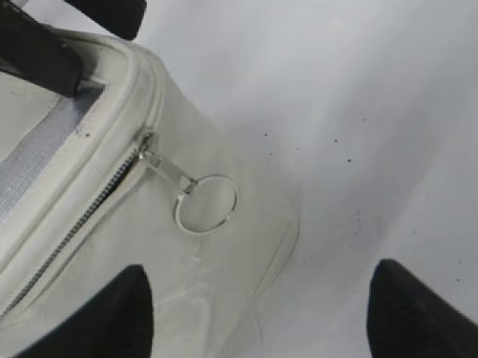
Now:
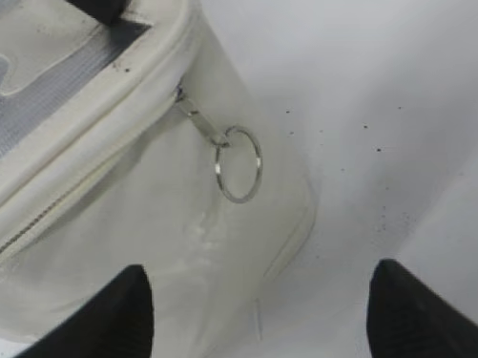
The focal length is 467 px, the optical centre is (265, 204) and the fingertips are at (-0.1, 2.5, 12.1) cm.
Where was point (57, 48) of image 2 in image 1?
[32, 111]
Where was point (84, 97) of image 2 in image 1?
[56, 164]
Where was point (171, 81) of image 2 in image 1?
[125, 140]
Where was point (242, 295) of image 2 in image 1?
[240, 307]
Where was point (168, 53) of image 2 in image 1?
[119, 115]
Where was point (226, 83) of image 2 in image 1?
[188, 128]
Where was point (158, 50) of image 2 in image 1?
[110, 113]
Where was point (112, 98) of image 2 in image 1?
[78, 162]
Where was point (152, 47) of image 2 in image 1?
[105, 110]
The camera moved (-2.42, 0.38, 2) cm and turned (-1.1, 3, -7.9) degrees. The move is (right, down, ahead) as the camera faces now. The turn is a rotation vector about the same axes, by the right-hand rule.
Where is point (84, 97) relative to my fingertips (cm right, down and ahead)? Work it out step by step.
In image 1: (56, 164)
Lens distortion: small
Without the rotation = (56, 164) rotated by (1.1, -3, 7.9) degrees = (34, 123)
Disparity in x = 34 - 84 = -50 px
Pixels from centre = 34 - 265 = -231 px
Depth = (focal length * move right - pixels from centre * move ahead) / disparity = (467 * (-2.42) - (-231) * 2) / (-50) = (-1130.14 - (-462)) / (-50) = -668.14 / (-50) = 13.4 cm
Right of the camera = (x - centre x) * depth / focal length = (84 - 265) * 13.4 / 467 = -5.2 cm
Down from the camera = (y - centre y) * depth / focal length = (97 - 204) * 13.4 / 467 = -3.1 cm
Offset = (right, down, depth) - fingertips = (-5.2, -3.1, 13.4) - (-0.1, 2.5, 12.1) = (-5.1, -5.6, 1.3) cm
Between the fingers? no
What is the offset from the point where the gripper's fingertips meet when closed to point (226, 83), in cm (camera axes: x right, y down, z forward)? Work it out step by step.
In image 1: (188, 128)
Lens distortion: small
Without the rotation = (188, 128) rotated by (1.1, -3, 7.9) degrees = (174, 106)
Disparity in x = 174 - 226 = -52 px
Pixels from centre = 174 - 265 = -91 px
Depth = (focal length * move right - pixels from centre * move ahead) / disparity = (467 * (-2.42) - (-91) * 2) / (-52) = (-1130.14 - (-182)) / (-52) = -948.14 / (-52) = 18.2 cm
Right of the camera = (x - centre x) * depth / focal length = (226 - 265) * 18.2 / 467 = -1.5 cm
Down from the camera = (y - centre y) * depth / focal length = (83 - 204) * 18.2 / 467 = -4.7 cm
Offset = (right, down, depth) - fingertips = (-1.5, -4.7, 18.2) - (-0.1, 2.5, 12.1) = (-1.4, -7.2, 6.1) cm
Between the fingers? no
